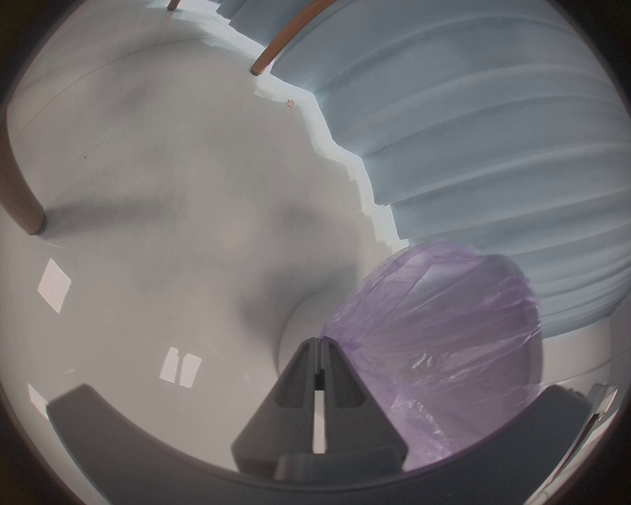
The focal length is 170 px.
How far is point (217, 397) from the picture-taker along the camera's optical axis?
4.99 inches

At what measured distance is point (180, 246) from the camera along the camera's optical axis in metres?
0.140

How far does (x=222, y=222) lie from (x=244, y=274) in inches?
2.56

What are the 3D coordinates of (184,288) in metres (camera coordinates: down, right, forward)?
(0.033, -0.126, 0.137)

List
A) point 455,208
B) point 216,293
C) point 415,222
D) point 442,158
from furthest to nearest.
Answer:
point 415,222, point 455,208, point 442,158, point 216,293

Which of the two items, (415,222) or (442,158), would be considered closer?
(442,158)

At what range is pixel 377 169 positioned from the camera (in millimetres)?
420

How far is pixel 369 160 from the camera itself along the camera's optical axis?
0.429 meters

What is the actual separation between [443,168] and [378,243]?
0.267 m

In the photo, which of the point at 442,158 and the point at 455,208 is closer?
the point at 442,158

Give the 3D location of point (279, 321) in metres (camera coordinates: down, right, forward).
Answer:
(0.090, -0.048, 0.214)

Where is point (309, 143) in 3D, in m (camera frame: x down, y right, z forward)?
(-0.231, -0.015, 0.318)

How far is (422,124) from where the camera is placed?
11.86 inches

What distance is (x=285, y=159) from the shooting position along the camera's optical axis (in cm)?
26.2

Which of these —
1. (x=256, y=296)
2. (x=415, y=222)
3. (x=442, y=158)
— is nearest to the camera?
(x=256, y=296)

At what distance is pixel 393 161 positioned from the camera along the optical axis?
0.390m

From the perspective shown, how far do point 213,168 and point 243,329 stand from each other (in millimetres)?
192

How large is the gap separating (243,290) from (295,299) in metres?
0.080

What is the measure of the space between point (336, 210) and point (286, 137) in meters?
0.173

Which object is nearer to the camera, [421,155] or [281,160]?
[281,160]

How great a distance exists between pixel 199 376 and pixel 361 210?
0.458 meters

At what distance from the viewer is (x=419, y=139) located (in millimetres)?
335

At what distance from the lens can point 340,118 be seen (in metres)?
0.303
